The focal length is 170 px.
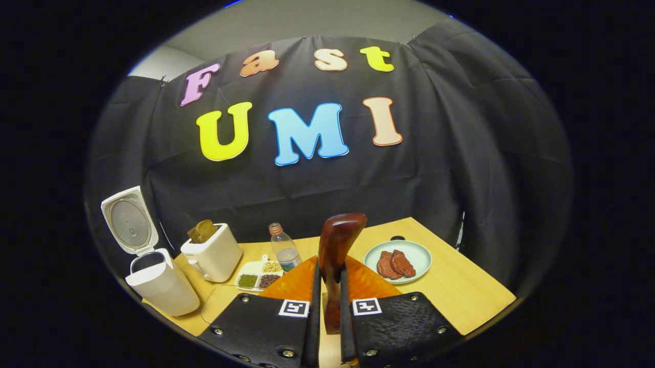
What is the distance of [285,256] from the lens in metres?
0.363

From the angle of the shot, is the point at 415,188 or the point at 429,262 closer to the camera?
the point at 429,262

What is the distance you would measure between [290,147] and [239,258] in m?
0.600

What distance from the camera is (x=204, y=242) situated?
39.0 centimetres

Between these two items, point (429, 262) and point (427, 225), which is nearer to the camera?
point (429, 262)

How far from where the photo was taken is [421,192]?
2.576 ft

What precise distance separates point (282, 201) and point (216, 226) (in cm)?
34.6

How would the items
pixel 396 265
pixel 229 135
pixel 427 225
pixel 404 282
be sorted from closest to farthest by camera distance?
pixel 404 282 → pixel 396 265 → pixel 229 135 → pixel 427 225

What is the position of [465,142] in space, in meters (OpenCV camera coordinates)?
(0.689, -0.249, 0.580)

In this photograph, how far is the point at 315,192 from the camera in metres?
0.773

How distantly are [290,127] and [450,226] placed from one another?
106.8 centimetres

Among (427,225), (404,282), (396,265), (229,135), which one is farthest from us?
(427,225)

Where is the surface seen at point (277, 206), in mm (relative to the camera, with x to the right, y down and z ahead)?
(-247, 109, 770)

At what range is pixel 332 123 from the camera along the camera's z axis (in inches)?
28.76

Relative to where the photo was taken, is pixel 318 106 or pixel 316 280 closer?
pixel 316 280

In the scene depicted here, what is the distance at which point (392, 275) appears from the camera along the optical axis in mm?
359

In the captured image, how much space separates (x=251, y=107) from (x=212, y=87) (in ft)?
1.253

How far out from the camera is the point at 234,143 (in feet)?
2.272

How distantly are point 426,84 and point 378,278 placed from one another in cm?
111.9

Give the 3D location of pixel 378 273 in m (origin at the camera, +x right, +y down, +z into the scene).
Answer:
(0.143, 0.278, 0.388)

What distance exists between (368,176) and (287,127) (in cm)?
47.3

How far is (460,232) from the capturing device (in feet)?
2.152

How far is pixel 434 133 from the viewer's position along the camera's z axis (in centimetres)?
72.9
